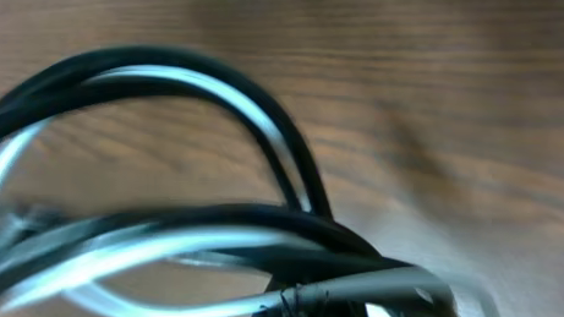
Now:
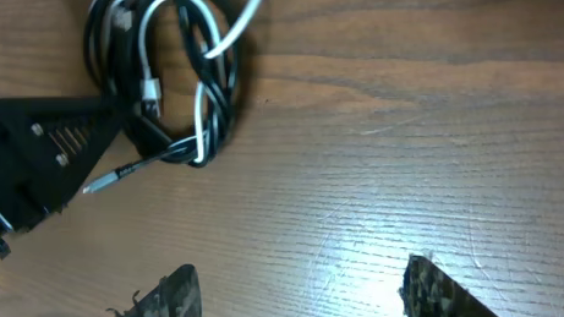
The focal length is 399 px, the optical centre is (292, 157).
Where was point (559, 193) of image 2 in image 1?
out of view
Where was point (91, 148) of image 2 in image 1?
moved
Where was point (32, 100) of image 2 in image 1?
moved
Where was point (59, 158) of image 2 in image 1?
moved
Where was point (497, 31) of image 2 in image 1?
out of view
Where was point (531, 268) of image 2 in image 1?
out of view
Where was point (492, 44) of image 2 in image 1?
out of view
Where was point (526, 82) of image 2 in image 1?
out of view
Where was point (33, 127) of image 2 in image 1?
moved
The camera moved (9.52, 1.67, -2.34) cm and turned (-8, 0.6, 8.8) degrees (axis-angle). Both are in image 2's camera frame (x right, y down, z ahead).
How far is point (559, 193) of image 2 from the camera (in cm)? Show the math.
Match in image 1: out of view, so can't triangulate
Depth ≈ 18.0 cm
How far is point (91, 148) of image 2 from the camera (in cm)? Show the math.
Match in image 1: it moved, so can't triangulate
Depth ≈ 24.2 cm
